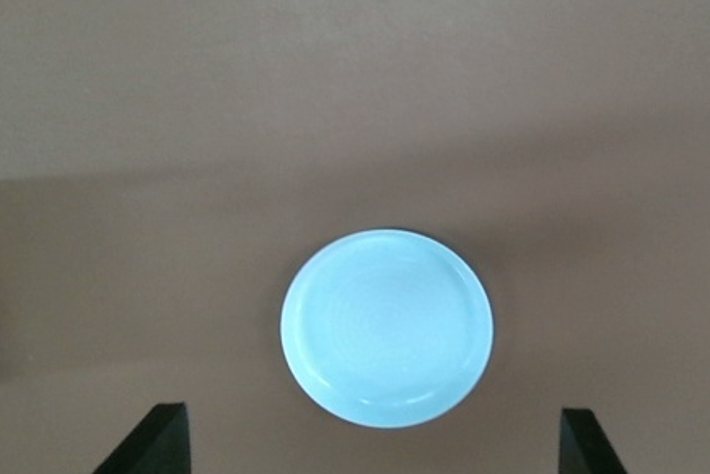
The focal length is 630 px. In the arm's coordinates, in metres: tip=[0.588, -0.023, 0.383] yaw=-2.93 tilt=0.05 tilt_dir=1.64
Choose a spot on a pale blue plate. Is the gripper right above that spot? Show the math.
Pale blue plate: at (388, 326)
Where the gripper would land: (408, 191)
Offset right in the picture ≈ -0.020 m
Offset up in the picture ≈ -0.123 m
Picture right, in the arm's axes = (cos(yaw), sin(yaw)) = (cos(-2.93), sin(-2.93)) = (-0.978, -0.210)
Picture up, in the arm's axes = (-sin(yaw), cos(yaw)) = (0.210, -0.978)
Move = offset right * picture right + offset up * picture up = -0.020 * (-0.978, -0.210) + (-0.123) * (0.210, -0.978) = (-0.006, 0.124) m
Goal = tip + move = (0.588, -0.023) + (-0.006, 0.124) = (0.582, 0.101) m
Length of the move = sqrt((-0.006)^2 + 0.124^2) = 0.124 m
Lined up (within 0.02 m)? 0.124 >= 0.02, so no
